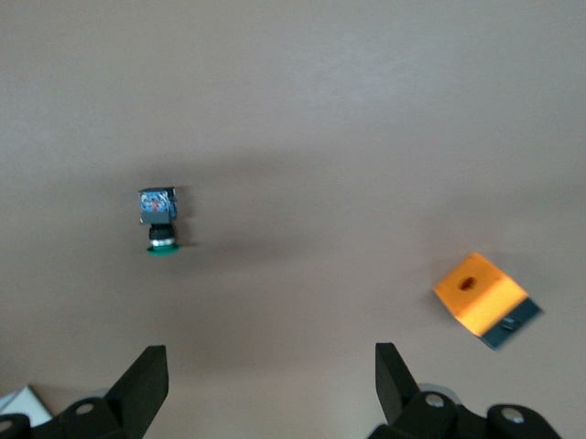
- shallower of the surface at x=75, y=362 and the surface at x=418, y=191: surface at x=418, y=191
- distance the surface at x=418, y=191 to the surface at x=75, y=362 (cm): 52.1
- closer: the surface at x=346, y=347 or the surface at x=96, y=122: surface at x=96, y=122
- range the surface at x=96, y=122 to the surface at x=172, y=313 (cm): 25.6
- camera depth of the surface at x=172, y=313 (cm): 47.4
